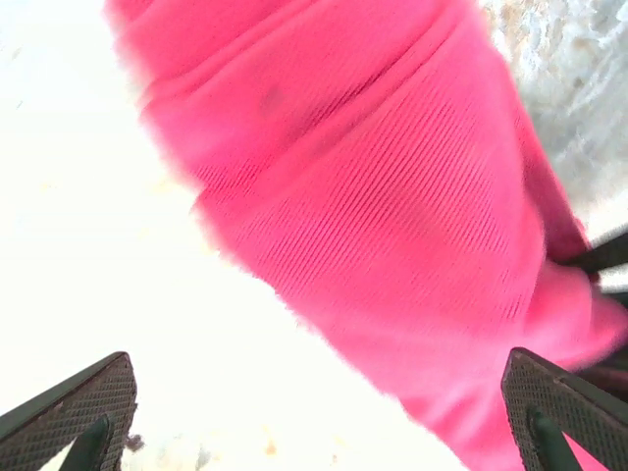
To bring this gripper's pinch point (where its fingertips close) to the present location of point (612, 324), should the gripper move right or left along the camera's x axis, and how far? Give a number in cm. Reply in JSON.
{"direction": "right", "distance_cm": 10.7}

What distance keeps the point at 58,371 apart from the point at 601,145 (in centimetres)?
29.5

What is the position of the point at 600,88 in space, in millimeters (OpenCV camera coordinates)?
(140, -74, 186)

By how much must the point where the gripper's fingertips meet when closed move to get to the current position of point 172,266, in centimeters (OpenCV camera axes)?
(-6.4, -2.1, 7.6)

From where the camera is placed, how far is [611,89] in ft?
0.62

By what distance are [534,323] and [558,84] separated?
12.2 centimetres

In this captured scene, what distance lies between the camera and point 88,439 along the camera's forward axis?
8.3cm

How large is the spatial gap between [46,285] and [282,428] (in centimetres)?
14.9

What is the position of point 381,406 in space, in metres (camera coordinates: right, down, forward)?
(0.043, 0.105, 0.241)

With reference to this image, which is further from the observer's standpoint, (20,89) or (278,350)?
(278,350)

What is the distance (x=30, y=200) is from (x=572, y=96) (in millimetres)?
244

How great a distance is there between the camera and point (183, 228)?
16.6cm

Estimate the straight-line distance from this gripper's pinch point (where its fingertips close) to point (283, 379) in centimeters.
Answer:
12.7

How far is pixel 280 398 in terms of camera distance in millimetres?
219

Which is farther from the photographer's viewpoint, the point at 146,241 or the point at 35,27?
the point at 146,241

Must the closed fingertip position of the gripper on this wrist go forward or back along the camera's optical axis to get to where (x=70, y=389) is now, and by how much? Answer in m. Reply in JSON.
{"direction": "back", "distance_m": 0.022}

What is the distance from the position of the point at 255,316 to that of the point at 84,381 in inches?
4.62

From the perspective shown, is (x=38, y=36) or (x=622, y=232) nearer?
(x=38, y=36)

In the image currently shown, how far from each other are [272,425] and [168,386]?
6.7cm

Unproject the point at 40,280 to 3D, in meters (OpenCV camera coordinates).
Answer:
(-0.115, 0.017, 0.161)

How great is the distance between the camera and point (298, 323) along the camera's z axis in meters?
0.20

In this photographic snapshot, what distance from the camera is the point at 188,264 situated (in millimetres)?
173

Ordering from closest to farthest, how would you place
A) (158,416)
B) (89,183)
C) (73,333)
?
1. (89,183)
2. (73,333)
3. (158,416)

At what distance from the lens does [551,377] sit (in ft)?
0.25

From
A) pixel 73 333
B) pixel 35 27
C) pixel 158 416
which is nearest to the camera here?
pixel 35 27

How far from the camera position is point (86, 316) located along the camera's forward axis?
17.2 centimetres

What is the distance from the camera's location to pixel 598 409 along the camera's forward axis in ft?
0.21
